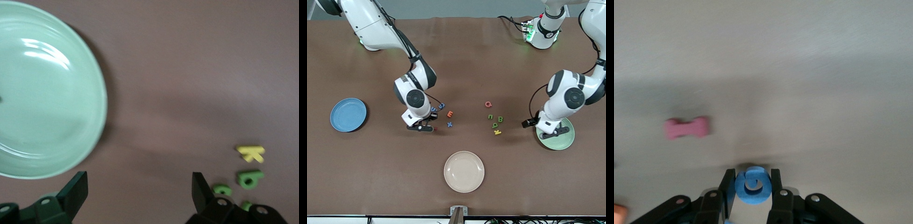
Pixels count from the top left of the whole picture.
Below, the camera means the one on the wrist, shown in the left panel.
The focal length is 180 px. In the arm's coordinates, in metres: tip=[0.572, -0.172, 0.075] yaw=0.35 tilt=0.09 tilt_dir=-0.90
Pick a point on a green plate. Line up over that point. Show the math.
Green plate: pixel (70, 139)
Going straight down, the gripper lands at: (141, 149)
Offset right in the picture ≈ -0.090 m
Offset up in the picture ≈ 0.019 m
Picture right, in the arm's axes = (cos(yaw), sin(yaw)) = (cos(0.35), sin(0.35)) = (0.939, 0.343)
Picture up, in the arm's axes = (-sin(yaw), cos(yaw)) = (-0.343, 0.939)
Move = offset right × picture right + offset up × picture up = -0.090 × (0.939, 0.343) + 0.019 × (-0.343, 0.939) = (-0.091, -0.013) m
New position = tip + move = (0.572, -0.172) + (-0.091, -0.013) = (0.481, -0.185) m
Length of the move = √((-0.091)² + (-0.013)²) = 0.092 m
Already lined up (within 0.02 m)? 0.092 ≥ 0.02, so no
